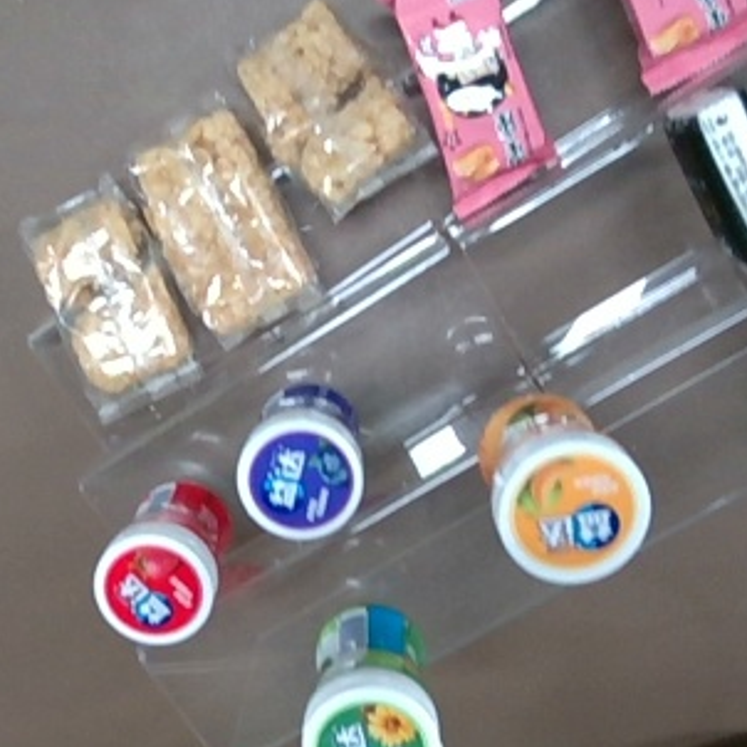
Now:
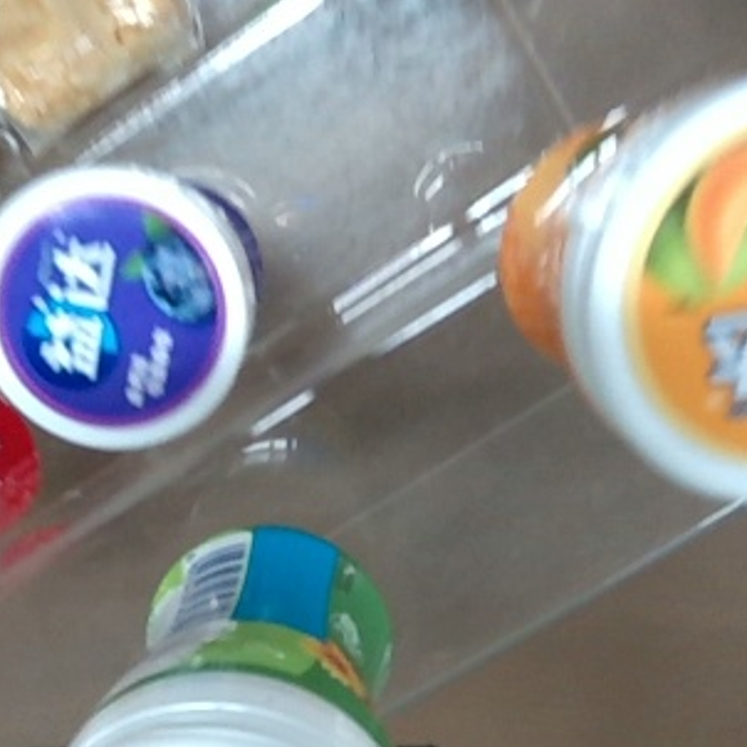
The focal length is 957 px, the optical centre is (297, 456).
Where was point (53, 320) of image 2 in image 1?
[275, 483]
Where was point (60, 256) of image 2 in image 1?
[281, 455]
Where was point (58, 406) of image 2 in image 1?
[274, 521]
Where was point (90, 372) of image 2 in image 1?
[290, 506]
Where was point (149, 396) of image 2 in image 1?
[317, 517]
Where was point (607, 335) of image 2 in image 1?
[505, 523]
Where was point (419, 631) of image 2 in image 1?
[440, 625]
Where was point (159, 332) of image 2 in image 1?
[323, 489]
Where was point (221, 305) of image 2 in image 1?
[351, 478]
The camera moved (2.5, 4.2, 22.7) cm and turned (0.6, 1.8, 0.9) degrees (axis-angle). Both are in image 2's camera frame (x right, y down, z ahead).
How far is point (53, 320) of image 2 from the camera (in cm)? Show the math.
Match in image 1: (275, 483)
Lens distortion: small
Without the rotation = (275, 483) rotated by (-0.6, -1.8, -0.9) degrees = (245, 494)
Parallax in x = 245 - 53 = 192 px
Pixels from centre = 245 - 297 = -52 px
Depth = (focal length * move right - pixels from centre * move ahead) / parallax = (957 * 2.5 - (-52) * 22.7) / 192 = (2392.5 - (-1180.4)) / 192 = 3572.9 / 192 = 18.6 cm
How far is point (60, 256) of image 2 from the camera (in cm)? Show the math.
Match in image 1: (281, 455)
Lens distortion: small
Without the rotation = (281, 455) rotated by (-0.6, -1.8, -0.9) degrees = (251, 466)
Parallax in y = 466 - 256 = 210 px
Pixels from centre = 466 - 456 = 10 px
Depth = (focal length * move down - pixels from centre * move ahead) / parallax = (957 * 4.2 - 10 * 22.7) / 210 = (4019.4 - 227) / 210 = 3792.4 / 210 = 18.1 cm
